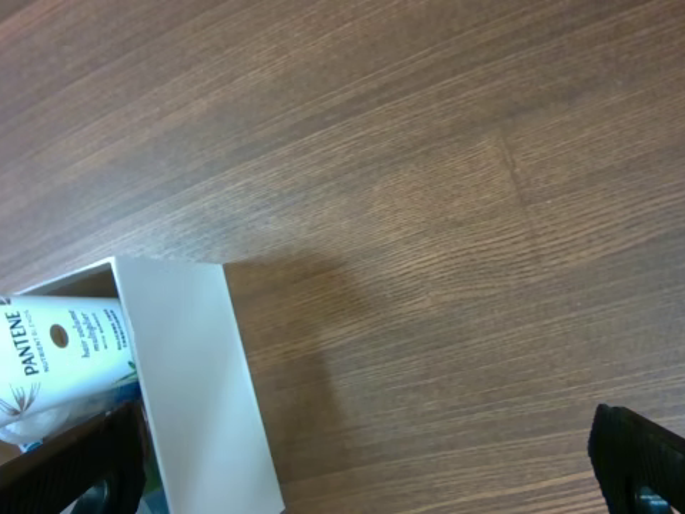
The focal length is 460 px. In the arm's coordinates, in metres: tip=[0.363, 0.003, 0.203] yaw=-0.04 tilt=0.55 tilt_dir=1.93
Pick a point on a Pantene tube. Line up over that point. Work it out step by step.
Pantene tube: pixel (29, 351)
Spot straight below the gripper: (459, 334)
Error right in the picture ≈ -0.178 m
Error up in the picture ≈ 0.000 m
Picture right, in the arm's axes = (cos(yaw), sin(yaw)) = (cos(-0.04), sin(-0.04)) = (0.999, -0.040)
Picture up, in the arm's axes = (-sin(yaw), cos(yaw)) = (0.040, 0.999)
Move = error right * picture right + error up * picture up = -0.178 * (0.999, -0.040) + 0.000 * (0.040, 0.999) = (-0.178, 0.007) m
Target = tip + move = (0.363, 0.003) + (-0.178, 0.007) = (0.185, 0.010) m
Length of the move = sqrt((-0.178)^2 + 0.007^2) = 0.178 m
Lined up before moving (within 0.02 m)? 0.178 >= 0.02, so no
